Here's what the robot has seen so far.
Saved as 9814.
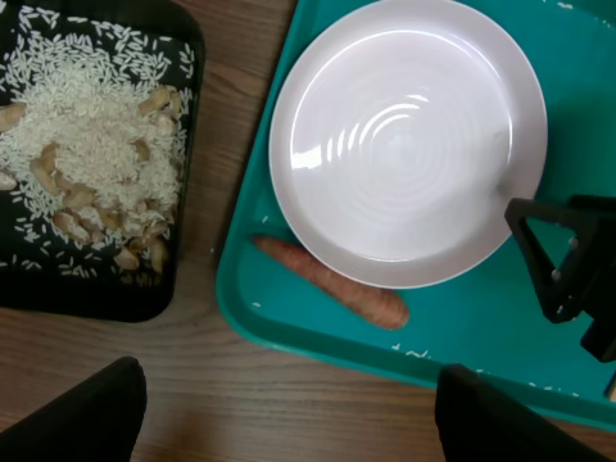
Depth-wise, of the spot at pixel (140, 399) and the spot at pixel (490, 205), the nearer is the spot at pixel (140, 399).
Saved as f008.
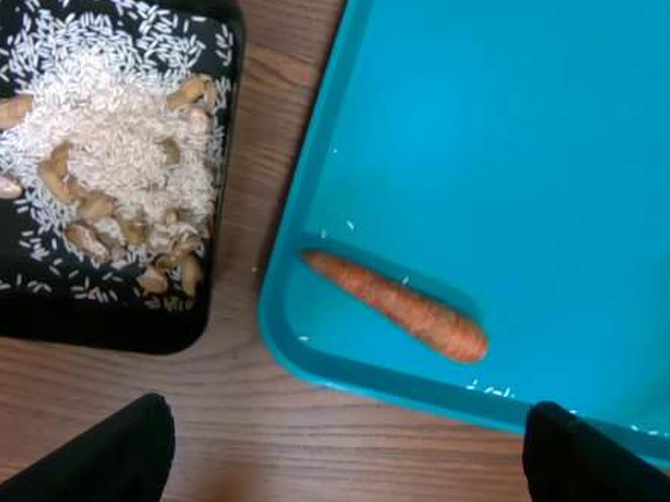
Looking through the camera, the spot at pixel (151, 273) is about 0.28 m away.
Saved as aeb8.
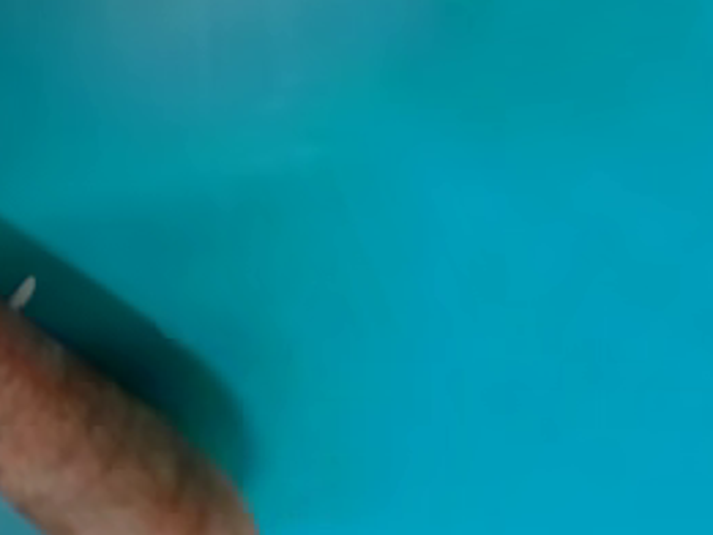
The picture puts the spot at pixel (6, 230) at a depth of 0.13 m.
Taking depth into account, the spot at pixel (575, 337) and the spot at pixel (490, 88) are 0.06 m apart.
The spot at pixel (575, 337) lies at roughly 0.19 m from the camera.
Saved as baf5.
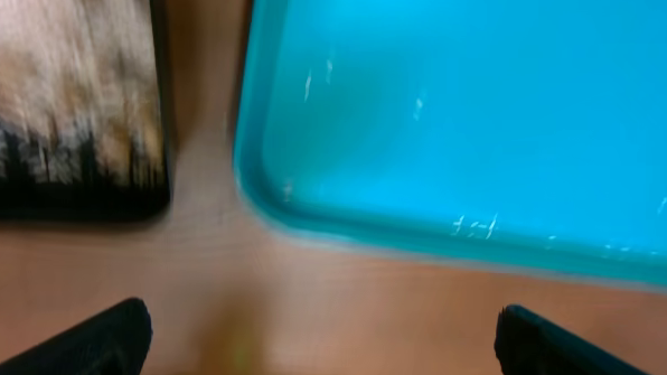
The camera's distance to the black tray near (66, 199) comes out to 0.19 m.
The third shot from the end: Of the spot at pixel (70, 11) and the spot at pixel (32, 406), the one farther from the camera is the spot at pixel (32, 406).
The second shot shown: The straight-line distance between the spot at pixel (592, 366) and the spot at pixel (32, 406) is 0.36 m.
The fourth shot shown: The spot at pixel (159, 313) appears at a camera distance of 0.25 m.
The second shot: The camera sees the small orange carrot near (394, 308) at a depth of 0.28 m.
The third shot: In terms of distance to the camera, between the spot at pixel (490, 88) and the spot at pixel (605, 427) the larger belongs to the spot at pixel (605, 427).
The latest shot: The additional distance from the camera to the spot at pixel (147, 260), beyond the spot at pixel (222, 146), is 0.03 m.
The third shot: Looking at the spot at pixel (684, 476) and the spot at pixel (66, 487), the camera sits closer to the spot at pixel (66, 487).
